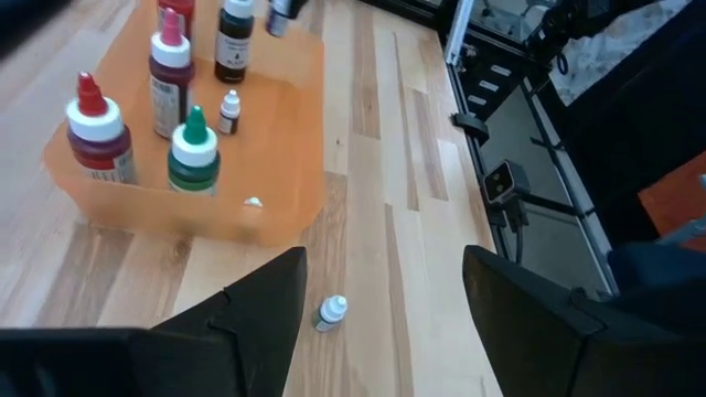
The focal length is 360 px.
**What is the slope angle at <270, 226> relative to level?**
Approx. 85°

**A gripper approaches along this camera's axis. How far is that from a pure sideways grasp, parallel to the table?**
Approx. 48°

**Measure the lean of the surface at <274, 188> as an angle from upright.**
Approx. 89°

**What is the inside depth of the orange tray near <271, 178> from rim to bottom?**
Approx. 6 cm

